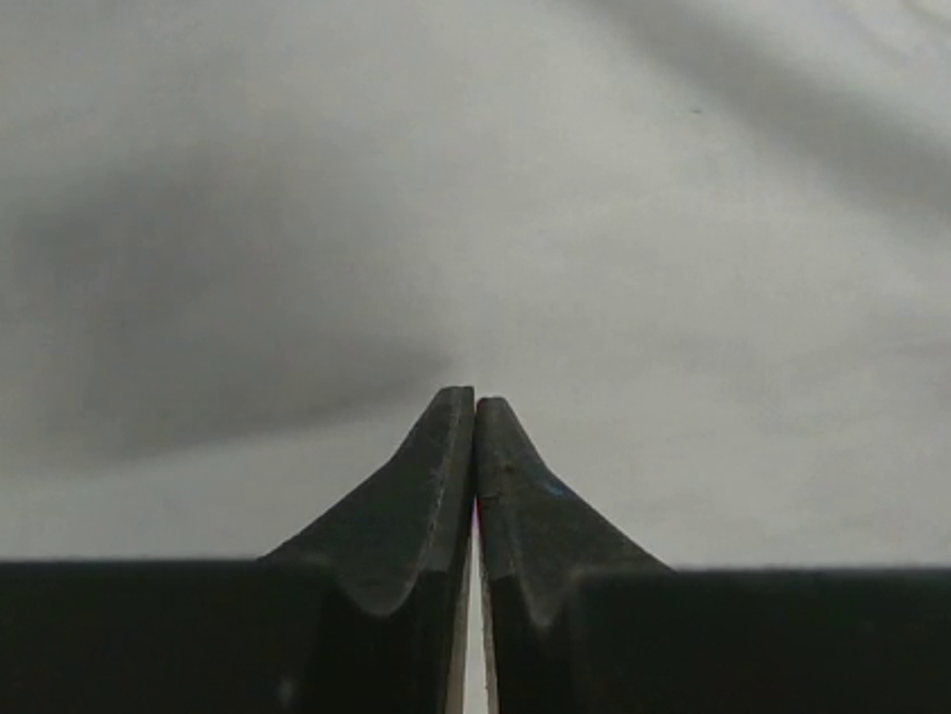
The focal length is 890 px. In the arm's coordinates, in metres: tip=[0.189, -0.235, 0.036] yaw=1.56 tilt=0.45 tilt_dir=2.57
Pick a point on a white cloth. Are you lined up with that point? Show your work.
White cloth: pixel (748, 118)
Going straight down, the gripper lands at: (449, 358)
Offset right in the image ≈ 0.053 m
Offset up in the image ≈ 0.043 m
Image right, in the arm's axes = (cos(yaw), sin(yaw)) = (cos(1.56), sin(1.56)) = (0.011, 1.000)
Image up, in the arm's axes = (-sin(yaw), cos(yaw)) = (-1.000, 0.011)
Move = offset right · image right + offset up · image up = 0.053 · (0.011, 1.000) + 0.043 · (-1.000, 0.011) = (-0.042, 0.053) m
Target = tip + move = (0.189, -0.235) + (-0.042, 0.053) = (0.147, -0.182) m
Length of the move = √((-0.042)² + 0.053²) = 0.068 m
Lined up (within 0.02 m)? 0.068 ≥ 0.02, so no
